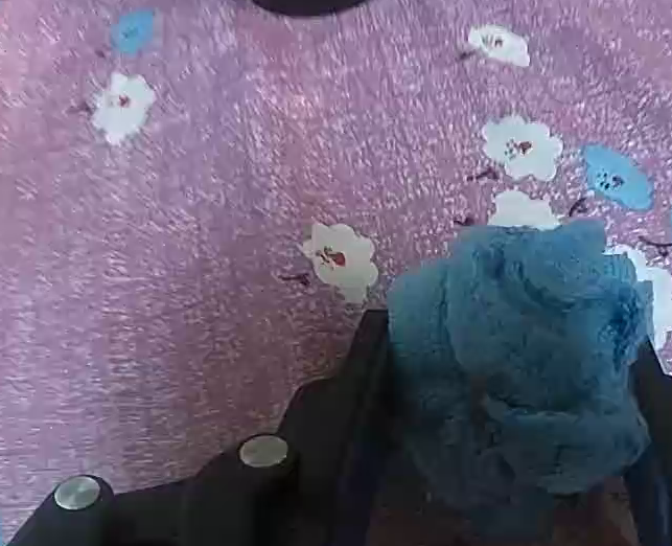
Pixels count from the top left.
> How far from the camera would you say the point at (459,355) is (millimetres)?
97 millimetres
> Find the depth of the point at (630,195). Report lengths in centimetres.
14.7 centimetres
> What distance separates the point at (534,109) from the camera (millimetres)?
164 millimetres
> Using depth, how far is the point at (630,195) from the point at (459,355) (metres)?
0.080 metres
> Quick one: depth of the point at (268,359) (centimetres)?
14.4 centimetres
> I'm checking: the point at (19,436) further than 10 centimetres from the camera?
yes
